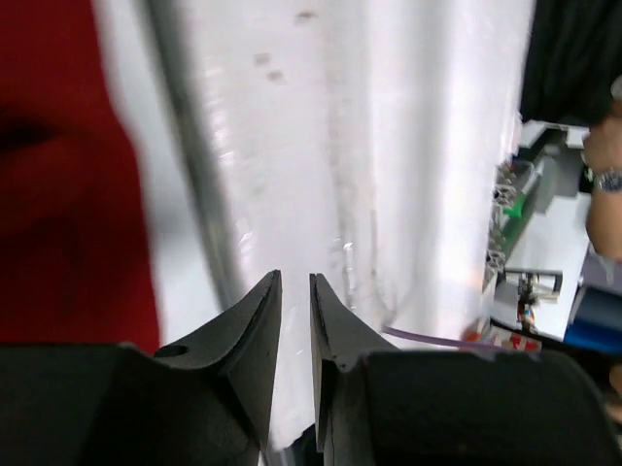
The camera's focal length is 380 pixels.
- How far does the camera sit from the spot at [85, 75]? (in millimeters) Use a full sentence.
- Along the camera's viewing axis, the spot at [85, 75] is 115mm out.
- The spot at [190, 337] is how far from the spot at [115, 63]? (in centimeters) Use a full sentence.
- The real-world distance between the spot at [115, 63] and the spot at [190, 337] is approximately 9cm.
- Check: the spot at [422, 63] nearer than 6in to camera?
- No.
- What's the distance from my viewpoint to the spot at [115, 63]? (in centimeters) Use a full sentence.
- From the lens, the spot at [115, 63] is about 12cm away.
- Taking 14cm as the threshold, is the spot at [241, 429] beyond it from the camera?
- No.
